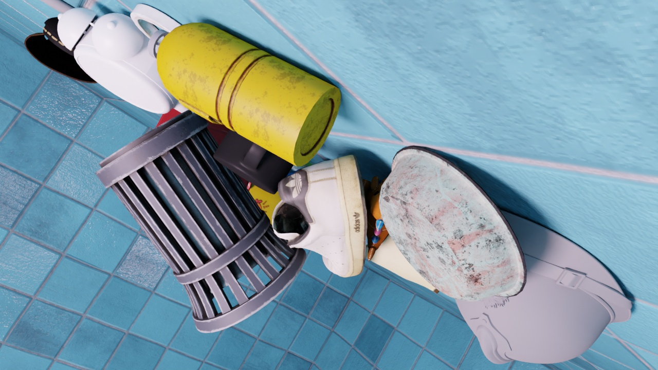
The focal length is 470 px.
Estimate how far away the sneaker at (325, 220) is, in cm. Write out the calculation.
Edge pixels: (344, 156), (344, 277)
True span parallel to the image plane ~ 14.4 cm
Span in pixels = 277 - 156 = 121 px
Depth = focal length * true span / span in pixels = 470 * 14.4 / 121 = 55.9 cm
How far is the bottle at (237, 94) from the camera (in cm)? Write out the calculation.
Edge pixels: (159, 46), (329, 133)
True span parallel to the image plane ~ 15.7 cm
Span in pixels = sqrt((329 - 159)**2 + (133 - 46)**2) = 191 px
Depth = focal length * true span / span in pixels = 470 * 15.7 / 191 = 38.6 cm
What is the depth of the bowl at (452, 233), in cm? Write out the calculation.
Edge pixels: (395, 154), (519, 293)
True span parallel to the image plane ~ 16.2 cm
Span in pixels = sqrt((519 - 395)**2 + (293 - 154)**2) = 186 px
Depth = focal length * true span / span in pixels = 470 * 16.2 / 186 = 40.9 cm
